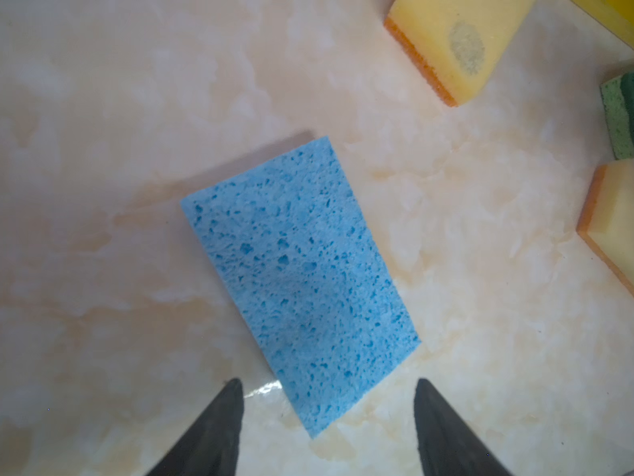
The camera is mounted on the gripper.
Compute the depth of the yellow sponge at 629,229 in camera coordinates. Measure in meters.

0.220 meters

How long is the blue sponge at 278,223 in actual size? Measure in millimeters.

120 millimeters

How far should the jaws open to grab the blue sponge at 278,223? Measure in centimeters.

7.5 centimeters

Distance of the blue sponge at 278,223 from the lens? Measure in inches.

5.1 inches

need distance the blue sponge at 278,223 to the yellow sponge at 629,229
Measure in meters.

0.285 meters

